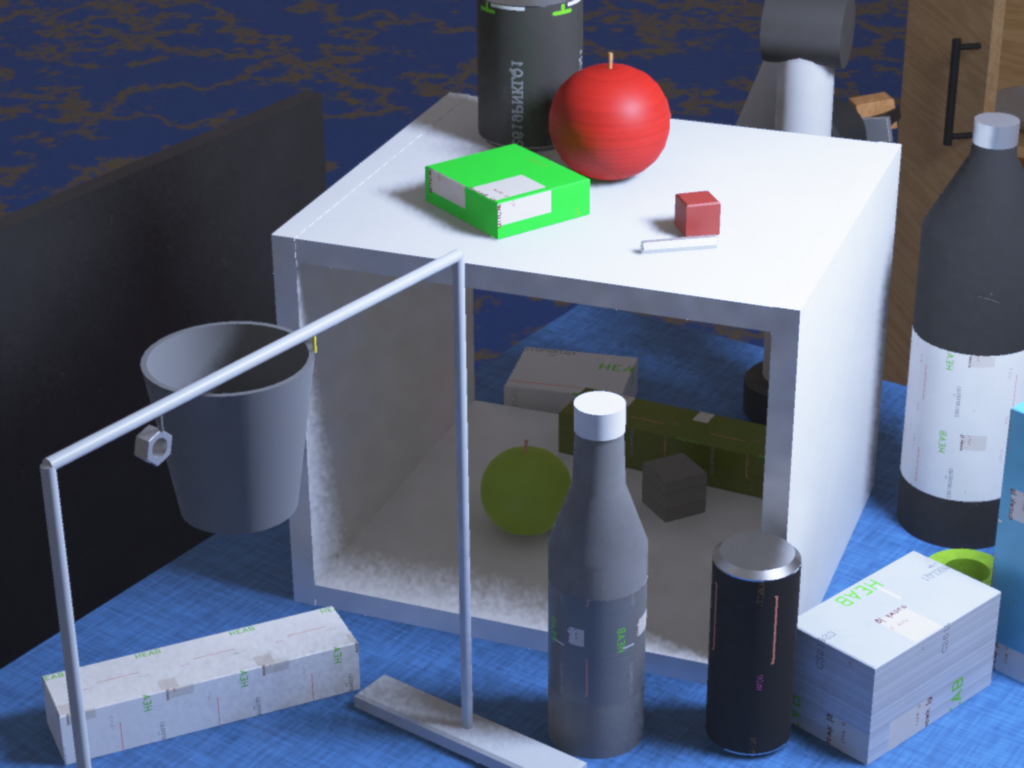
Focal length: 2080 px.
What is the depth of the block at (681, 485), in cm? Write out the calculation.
Actual span ≈ 5.0 cm
Edges: (642, 495), (706, 479)
Span in pixels = √((706 - 642)² + (495 - 479)²) = 66 px
Distance from the camera = focal length · actual span / span in pixels = 2080 · 5.0 / 66 = 157.6 cm
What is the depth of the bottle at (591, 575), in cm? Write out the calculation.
Actual span ≈ 5.8 cm
Edges: (548, 575), (646, 575)
Span in pixels = 646 - 548 = 98 px
Distance from the camera = focal length · actual span / span in pixels = 2080 · 5.8 / 98 = 123.1 cm
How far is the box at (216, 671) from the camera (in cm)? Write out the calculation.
Actual span ≈ 5.8 cm
Edges: (207, 636), (229, 722)
Span in pixels = √((229 - 207)² + (722 - 636)²) = 89 px
Distance from the camera = focal length · actual span / span in pixels = 2080 · 5.8 / 89 = 135.6 cm
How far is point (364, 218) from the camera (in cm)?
135.1
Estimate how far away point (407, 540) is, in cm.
148.9
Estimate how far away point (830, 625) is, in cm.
128.5
